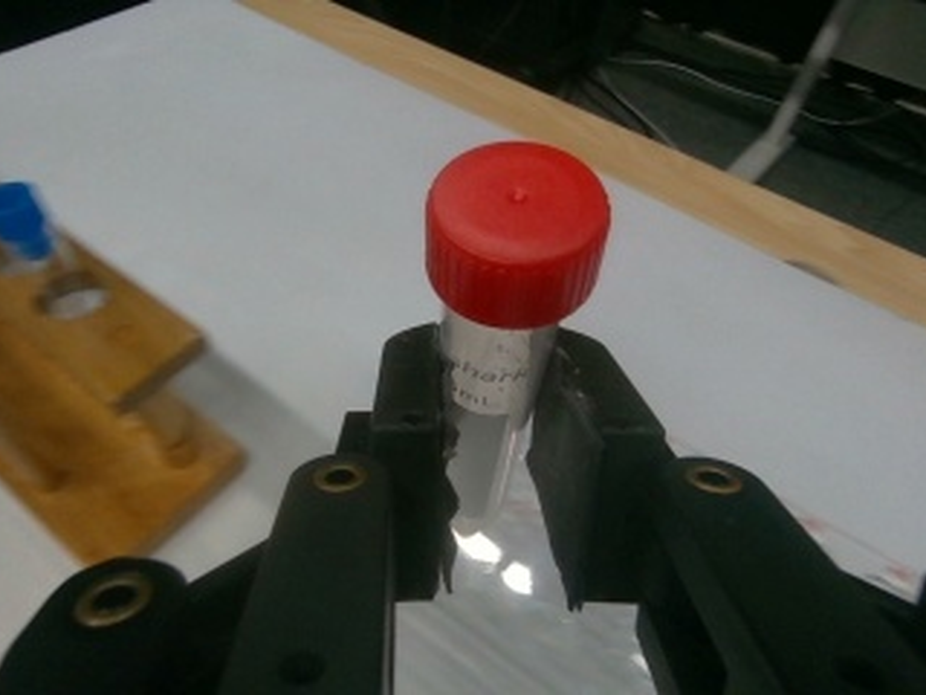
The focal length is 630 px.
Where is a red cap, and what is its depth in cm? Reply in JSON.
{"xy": [519, 212], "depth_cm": 7.0}
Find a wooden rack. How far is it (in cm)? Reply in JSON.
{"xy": [41, 383], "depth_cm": 26.4}
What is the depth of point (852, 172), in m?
1.548
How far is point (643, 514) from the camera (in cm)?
7.6
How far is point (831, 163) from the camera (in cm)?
156.7
